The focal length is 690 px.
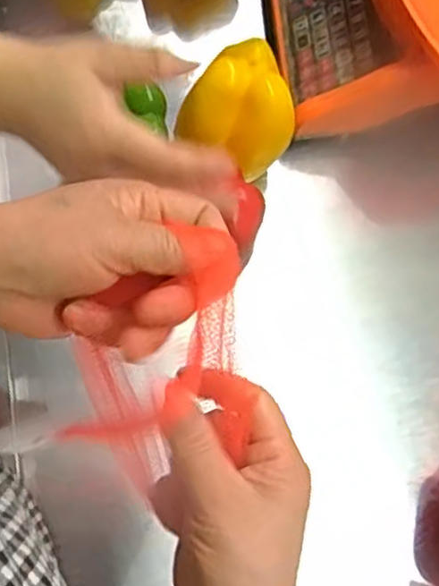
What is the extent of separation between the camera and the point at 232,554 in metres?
0.314

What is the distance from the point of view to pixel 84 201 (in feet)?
1.036

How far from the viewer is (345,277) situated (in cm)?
60.6

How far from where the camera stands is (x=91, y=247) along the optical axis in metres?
0.304

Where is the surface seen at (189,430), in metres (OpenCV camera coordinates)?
(-0.016, 0.068, 0.336)

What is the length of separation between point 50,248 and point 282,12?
0.449 meters

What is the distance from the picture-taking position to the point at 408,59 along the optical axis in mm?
578

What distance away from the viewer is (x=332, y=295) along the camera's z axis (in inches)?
23.38

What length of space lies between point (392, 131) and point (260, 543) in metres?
0.512

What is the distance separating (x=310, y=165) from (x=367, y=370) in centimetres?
20.3

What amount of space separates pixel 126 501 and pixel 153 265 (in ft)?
0.845

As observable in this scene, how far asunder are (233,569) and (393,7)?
0.473m

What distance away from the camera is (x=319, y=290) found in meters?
0.592

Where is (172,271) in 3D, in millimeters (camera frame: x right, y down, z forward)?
(-24, -10, 324)

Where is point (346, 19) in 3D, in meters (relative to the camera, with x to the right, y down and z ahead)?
(0.104, -0.233, 0.623)

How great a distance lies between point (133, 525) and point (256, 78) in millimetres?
349

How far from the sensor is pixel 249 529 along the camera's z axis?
0.318 metres

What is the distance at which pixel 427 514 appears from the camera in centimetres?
55.8
